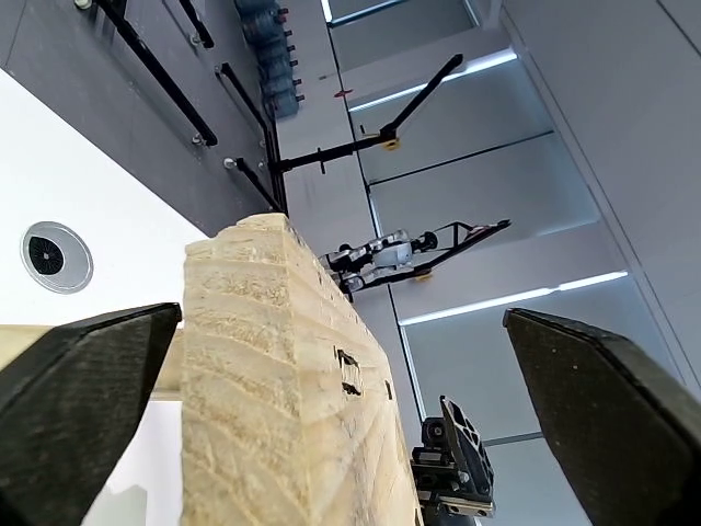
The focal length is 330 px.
Query: If you measured straight from the point at (70,228) to the point at (129,385) with a ruler, what would you get? A rough figure will do.
Result: I'd say 30 cm.
Query: How far does the point at (252,271) sit from the point at (118,401)? A rough figure will do.
Result: Roughly 4 cm in a straight line.
Query: Looking at this photo, is the point at (467,507) farther from the camera than the point at (118,401)?
Result: Yes.
Query: distance the point at (129,424) and the point at (647,71)
A rough figure will do.
Result: I get 286 cm.
Query: Looking at this photo, is the point at (70,228) farther from the camera than the point at (129,424)?
Result: Yes.
Query: Is the point at (252,271) nearer to the camera than the point at (647,71), or the other way round?
Result: The point at (252,271), it seems.
Query: depth from camera for the point at (129,385)
A rough figure will do.
Result: Roughly 7 cm.
